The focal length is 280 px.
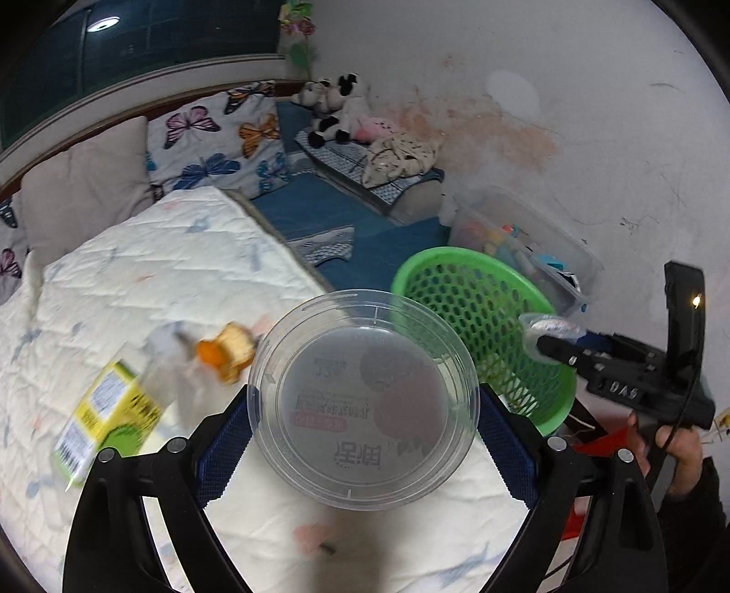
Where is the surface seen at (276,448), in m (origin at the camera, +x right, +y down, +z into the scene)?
(-0.036, 0.056, 0.101)

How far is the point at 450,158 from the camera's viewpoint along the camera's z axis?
90.9 centimetres

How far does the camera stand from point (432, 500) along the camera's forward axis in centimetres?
17.3

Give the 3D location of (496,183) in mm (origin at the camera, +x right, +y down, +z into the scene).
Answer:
(457, -436, 822)

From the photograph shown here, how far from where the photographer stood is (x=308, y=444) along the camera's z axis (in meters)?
0.103

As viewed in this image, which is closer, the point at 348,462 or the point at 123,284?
the point at 348,462

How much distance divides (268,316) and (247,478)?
152 millimetres

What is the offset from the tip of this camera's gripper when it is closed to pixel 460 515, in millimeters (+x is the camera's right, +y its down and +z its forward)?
(75, 125, 35)

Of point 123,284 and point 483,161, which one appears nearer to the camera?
point 123,284

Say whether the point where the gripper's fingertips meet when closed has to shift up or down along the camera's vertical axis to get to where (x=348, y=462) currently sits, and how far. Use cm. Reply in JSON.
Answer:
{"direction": "down", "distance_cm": 2.6}

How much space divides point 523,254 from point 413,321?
1.862 ft

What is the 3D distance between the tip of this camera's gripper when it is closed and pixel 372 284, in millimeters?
626

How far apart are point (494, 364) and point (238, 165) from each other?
1052 mm

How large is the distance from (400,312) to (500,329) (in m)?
0.373

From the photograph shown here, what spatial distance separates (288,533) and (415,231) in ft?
3.140

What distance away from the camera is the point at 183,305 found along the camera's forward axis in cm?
25.2

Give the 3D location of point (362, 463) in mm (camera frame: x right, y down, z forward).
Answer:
(-1, 61, 101)

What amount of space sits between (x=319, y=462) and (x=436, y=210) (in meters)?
1.071

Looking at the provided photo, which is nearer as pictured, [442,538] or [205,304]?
[442,538]

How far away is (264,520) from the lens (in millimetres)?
147

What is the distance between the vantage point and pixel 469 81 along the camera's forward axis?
0.677 meters

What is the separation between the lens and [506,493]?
0.178 metres

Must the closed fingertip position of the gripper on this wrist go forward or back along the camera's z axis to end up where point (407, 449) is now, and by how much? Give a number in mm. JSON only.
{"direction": "back", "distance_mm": 28}

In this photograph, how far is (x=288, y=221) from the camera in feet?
3.014

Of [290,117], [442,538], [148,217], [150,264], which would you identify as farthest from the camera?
[290,117]

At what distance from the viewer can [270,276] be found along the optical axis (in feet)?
0.980

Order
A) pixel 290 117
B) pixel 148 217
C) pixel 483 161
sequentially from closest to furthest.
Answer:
pixel 148 217
pixel 483 161
pixel 290 117
